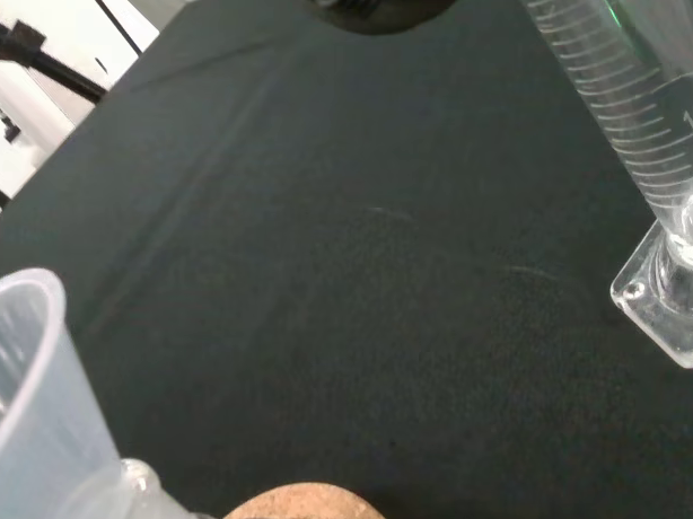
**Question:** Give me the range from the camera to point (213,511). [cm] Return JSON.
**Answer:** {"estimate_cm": 25.0}

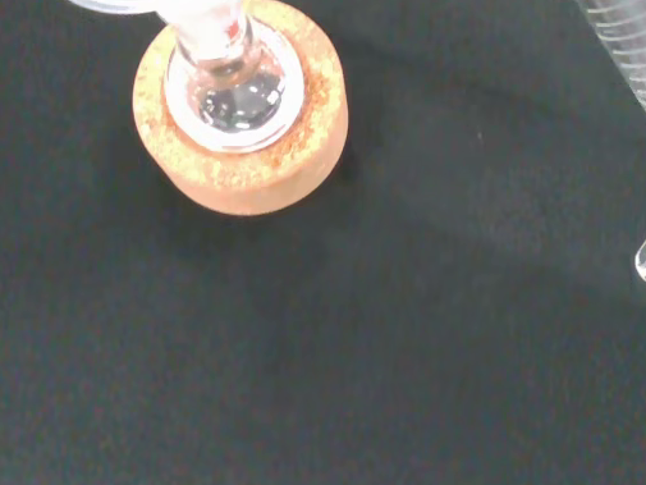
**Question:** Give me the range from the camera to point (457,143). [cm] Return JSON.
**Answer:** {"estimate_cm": 31.1}

